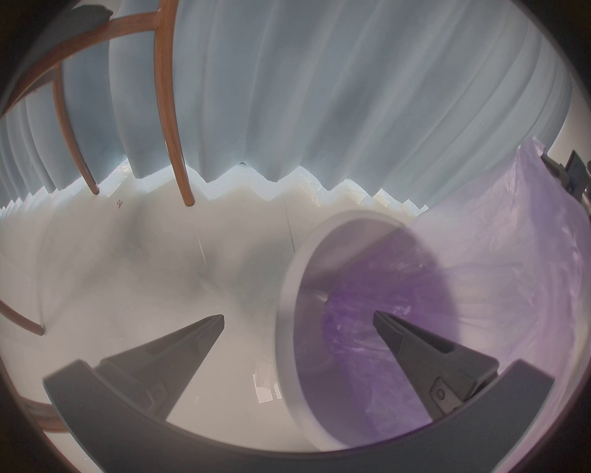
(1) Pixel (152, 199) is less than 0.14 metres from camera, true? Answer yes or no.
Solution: no
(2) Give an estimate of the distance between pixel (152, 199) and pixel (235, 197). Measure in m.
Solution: 0.225
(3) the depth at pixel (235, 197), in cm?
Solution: 40.7
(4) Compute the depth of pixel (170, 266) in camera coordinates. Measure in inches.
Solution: 10.5
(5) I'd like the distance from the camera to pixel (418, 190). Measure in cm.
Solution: 63.6
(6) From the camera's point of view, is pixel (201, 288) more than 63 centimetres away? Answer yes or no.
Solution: no
